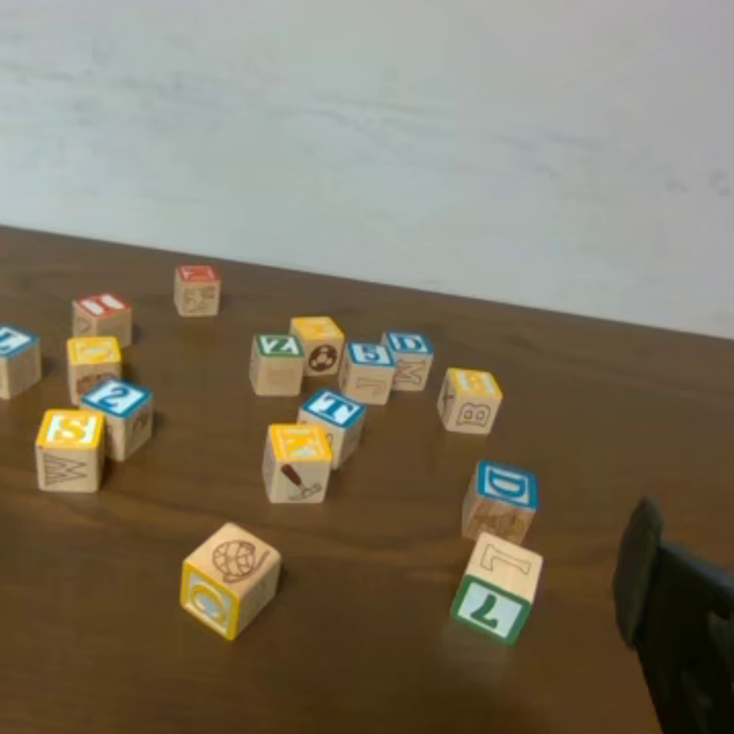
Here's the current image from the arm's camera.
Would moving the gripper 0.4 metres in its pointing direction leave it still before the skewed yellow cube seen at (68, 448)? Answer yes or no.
No
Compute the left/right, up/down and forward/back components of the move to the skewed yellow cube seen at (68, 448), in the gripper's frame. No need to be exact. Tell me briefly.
Shift 0.10 metres left, 0.10 metres down and 0.20 metres forward.
